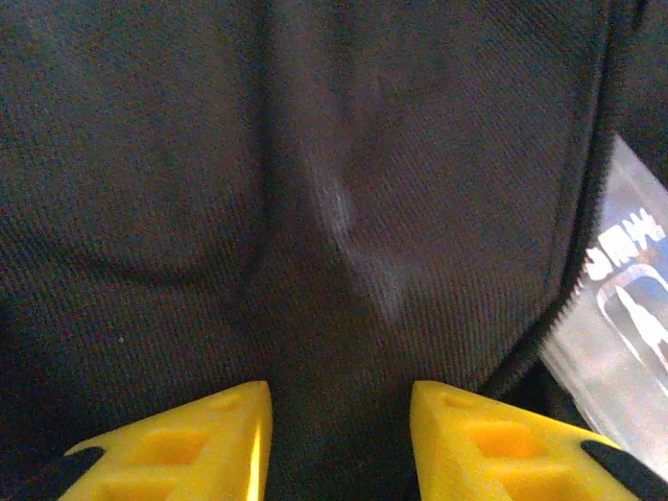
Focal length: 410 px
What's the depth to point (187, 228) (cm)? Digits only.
9.0

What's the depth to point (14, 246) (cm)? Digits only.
8.2

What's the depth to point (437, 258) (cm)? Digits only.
9.2

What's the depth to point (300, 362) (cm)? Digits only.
9.1

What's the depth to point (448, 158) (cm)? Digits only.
10.0

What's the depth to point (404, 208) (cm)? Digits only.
9.5

